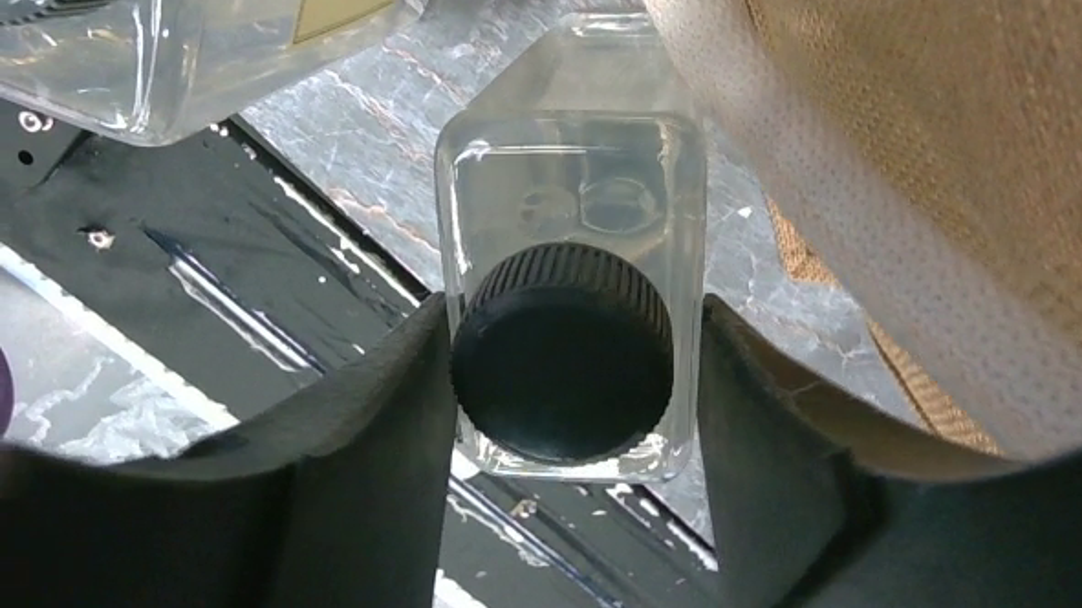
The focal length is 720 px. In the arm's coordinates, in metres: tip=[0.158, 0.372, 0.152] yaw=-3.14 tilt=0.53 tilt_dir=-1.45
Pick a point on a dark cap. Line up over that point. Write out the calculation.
Dark cap: at (562, 361)
Where the gripper would land: (576, 317)
Error right in the picture ≈ 0.001 m
Error up in the picture ≈ 0.011 m (measured parallel to the ground, though from here the point appears below the landing spot)
Picture right, in the arm's axes = (cos(yaw), sin(yaw)) = (cos(-3.14), sin(-3.14)) = (-1.000, -0.002)
Picture up, in the arm's axes = (-sin(yaw), cos(yaw)) = (0.002, -1.000)
Move = error right * picture right + error up * picture up = 0.001 * (-1.000, -0.002) + 0.011 * (0.002, -1.000) = (-0.001, -0.011) m
Target = tip + move = (0.158, 0.372) + (-0.001, -0.011) = (0.157, 0.361) m
Distance to move = sqrt((-0.001)^2 + (-0.011)^2) = 0.011 m
Lined up before moving (within 0.02 m)? 0.011 < 0.02, so yes
